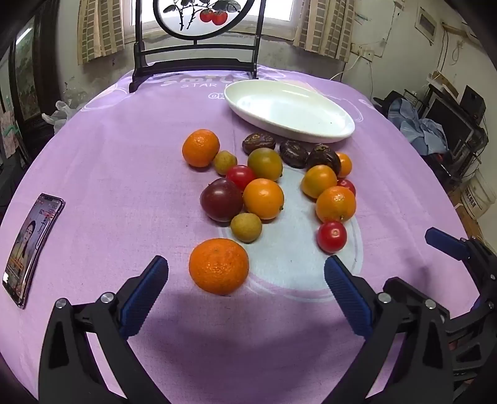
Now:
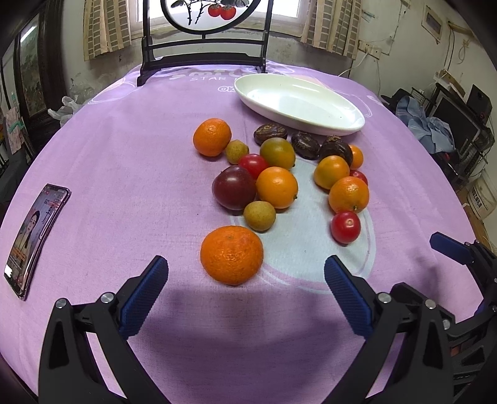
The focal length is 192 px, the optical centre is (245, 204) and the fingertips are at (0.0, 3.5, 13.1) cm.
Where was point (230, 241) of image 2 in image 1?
[216, 255]
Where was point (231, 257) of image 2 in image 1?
[217, 270]
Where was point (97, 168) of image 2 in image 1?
[90, 179]
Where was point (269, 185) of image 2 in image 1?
[255, 197]
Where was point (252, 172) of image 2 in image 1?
[239, 184]
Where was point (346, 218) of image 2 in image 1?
[332, 228]
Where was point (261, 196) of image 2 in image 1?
[248, 208]
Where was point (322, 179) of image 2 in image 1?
[309, 188]
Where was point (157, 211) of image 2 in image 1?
[147, 223]
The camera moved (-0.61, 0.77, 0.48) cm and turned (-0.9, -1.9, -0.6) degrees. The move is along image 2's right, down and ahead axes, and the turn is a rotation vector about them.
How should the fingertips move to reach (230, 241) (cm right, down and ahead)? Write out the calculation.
Same point in image 1: (216, 255)
Lens distortion: small
Corrected for the turn = (216, 255) rotated by (0.9, 1.9, 0.6) degrees = (222, 251)
Parallax in y = 251 − 241 = 10 px
Pixels from centre = 251 − 204 = 47 px
Depth = (focal length × move down − pixels from centre × move ahead) ÷ parallax = (192 × 0.77 − 47 × 0.48) ÷ 10 = (147.84 − 22.56) ÷ 10 = 125.28 ÷ 10 = 12.5 cm
Right of the camera = (x − centre x) × depth ÷ focal length = (230 − 245) × 12.5 ÷ 192 = -1.0 cm
Down from the camera = (y − centre y) × depth ÷ focal length = (241 − 204) × 12.5 ÷ 192 = 2.4 cm
Offset = (right, down, depth) − fingertips = (-1.0, 2.4, 12.5) − (0.0, 3.5, 13.1) = (-1.0, -1.1, -0.6) cm
Would the fingertips close on that exact spot? maybe
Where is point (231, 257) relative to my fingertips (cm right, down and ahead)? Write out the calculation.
Same point in image 1: (217, 270)
Lens distortion: small
Corrected for the turn = (217, 270) rotated by (0.9, 1.9, 0.6) degrees = (223, 266)
Parallax in y = 266 − 257 = 9 px, too small to triangulate
Estimated depth ≈ 11.5 cm
Right of the camera = (x − centre x) × depth ÷ focal length = (231 − 245) × 11.5 ÷ 192 = -0.8 cm
Down from the camera = (y − centre y) × depth ÷ focal length = (257 − 204) × 11.5 ÷ 192 = 3.2 cm
Offset = (right, down, depth) − fingertips = (-0.8, 3.2, 11.5) − (0.0, 3.5, 13.1) = (-0.8, -0.3, -1.6) cm
Would the fingertips close on that exact spot? yes
